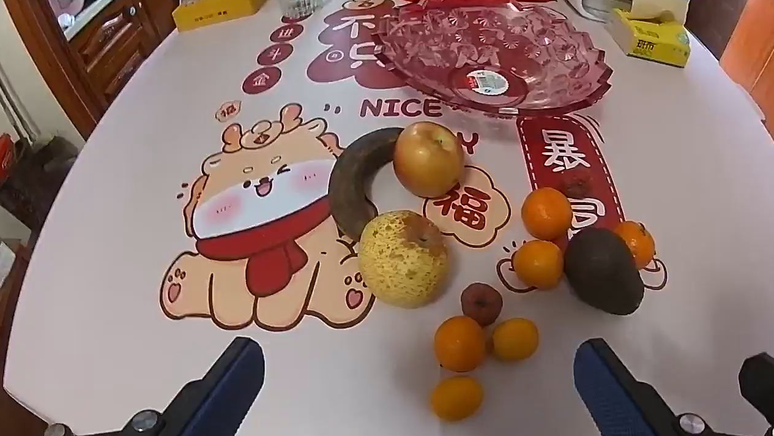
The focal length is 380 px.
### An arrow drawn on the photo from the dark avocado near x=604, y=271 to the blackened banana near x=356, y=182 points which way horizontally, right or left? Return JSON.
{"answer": "left"}

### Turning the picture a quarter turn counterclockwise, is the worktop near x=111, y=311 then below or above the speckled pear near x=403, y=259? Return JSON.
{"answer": "below"}

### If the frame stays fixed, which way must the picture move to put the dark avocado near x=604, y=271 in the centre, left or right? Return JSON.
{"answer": "left"}

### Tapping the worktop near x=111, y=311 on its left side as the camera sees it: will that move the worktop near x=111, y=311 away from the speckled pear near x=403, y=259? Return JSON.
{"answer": "no"}

